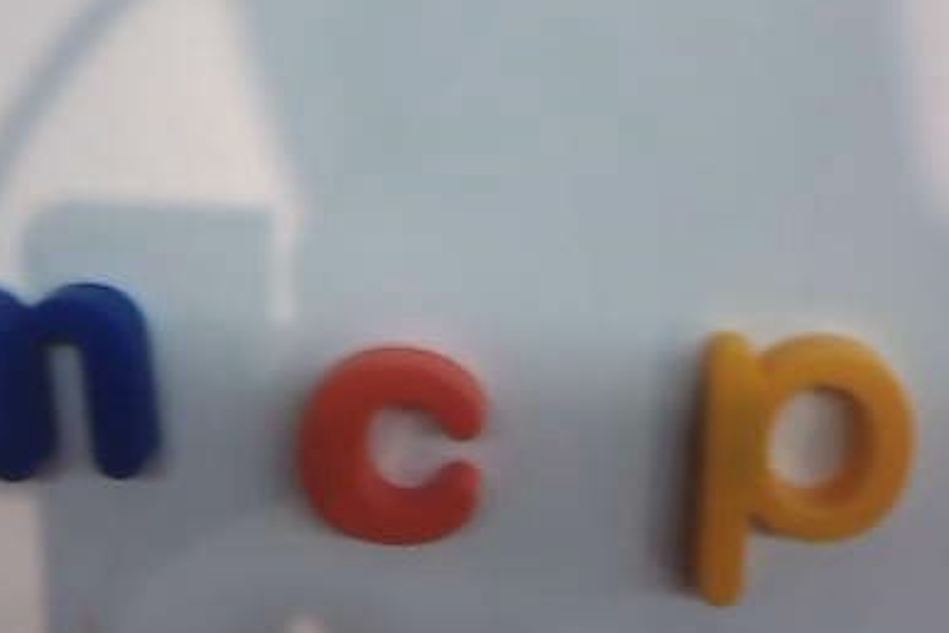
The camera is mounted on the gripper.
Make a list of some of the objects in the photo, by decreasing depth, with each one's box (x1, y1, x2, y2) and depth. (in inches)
- orange plastic letter: [299, 346, 488, 545]; 5.2 in
- orange plastic letter: [692, 334, 915, 606]; 5.1 in

